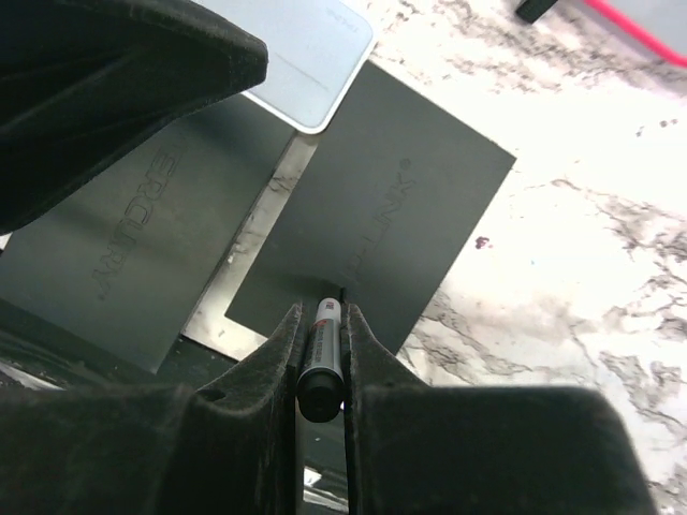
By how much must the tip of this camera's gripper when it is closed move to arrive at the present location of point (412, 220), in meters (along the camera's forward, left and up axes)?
(0.086, -0.042, 0.042)

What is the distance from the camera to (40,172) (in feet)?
0.300

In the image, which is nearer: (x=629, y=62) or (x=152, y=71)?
(x=152, y=71)

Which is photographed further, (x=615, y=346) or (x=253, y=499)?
(x=615, y=346)

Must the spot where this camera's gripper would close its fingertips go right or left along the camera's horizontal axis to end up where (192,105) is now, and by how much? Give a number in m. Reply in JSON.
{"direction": "left", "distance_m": 0.033}

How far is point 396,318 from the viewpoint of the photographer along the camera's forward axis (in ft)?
0.805

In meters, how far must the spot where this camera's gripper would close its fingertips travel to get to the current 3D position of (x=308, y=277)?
0.089

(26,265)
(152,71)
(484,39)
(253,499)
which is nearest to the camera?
(253,499)

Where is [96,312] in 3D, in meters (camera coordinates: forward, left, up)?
(0.227, 0.137, -0.028)

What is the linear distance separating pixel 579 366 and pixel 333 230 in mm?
199

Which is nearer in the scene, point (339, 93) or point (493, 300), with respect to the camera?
point (339, 93)

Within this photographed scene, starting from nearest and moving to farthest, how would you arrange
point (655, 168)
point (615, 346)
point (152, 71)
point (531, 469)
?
point (531, 469), point (152, 71), point (655, 168), point (615, 346)

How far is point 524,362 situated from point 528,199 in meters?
0.110

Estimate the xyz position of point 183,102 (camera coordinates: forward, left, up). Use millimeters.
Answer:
(102, 40, 39)

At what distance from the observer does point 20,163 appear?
89 mm

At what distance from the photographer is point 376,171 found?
8.98 inches

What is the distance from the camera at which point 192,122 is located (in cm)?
21.5

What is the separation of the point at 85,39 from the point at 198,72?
0.025 metres

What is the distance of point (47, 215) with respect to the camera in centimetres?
21.6

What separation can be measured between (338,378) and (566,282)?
23.4 cm

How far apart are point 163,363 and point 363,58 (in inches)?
8.36

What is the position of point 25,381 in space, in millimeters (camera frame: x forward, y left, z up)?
(250, 194, -73)

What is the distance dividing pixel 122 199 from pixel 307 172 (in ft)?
0.320

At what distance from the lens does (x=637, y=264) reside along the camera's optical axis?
0.279m

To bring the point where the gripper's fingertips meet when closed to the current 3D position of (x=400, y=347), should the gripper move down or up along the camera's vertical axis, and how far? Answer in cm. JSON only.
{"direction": "down", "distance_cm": 3.2}

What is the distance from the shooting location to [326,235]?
9.13 inches

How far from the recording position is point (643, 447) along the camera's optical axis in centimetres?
30.6
